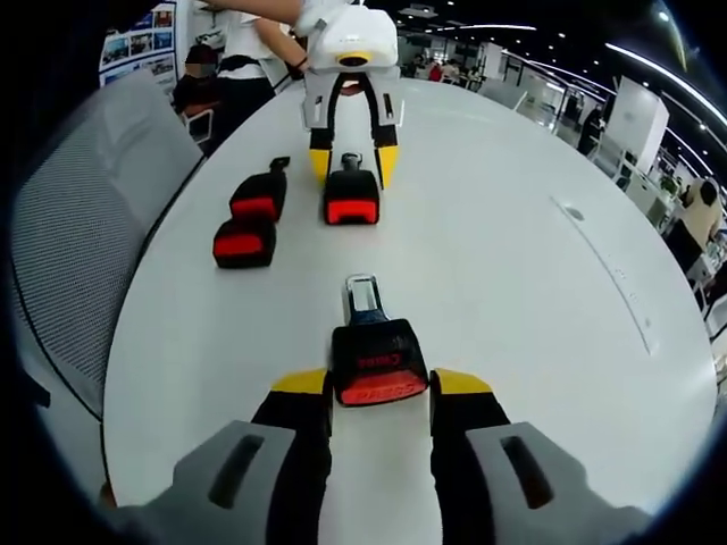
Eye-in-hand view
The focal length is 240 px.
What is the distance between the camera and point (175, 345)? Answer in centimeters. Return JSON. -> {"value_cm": 13.2}
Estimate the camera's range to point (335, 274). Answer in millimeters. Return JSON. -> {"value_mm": 187}
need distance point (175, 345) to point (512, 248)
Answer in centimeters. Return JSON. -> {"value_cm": 32.3}
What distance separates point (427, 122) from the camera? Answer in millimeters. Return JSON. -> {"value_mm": 471}
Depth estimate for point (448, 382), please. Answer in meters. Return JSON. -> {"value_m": 0.091}
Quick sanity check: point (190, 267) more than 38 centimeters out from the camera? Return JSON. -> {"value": false}
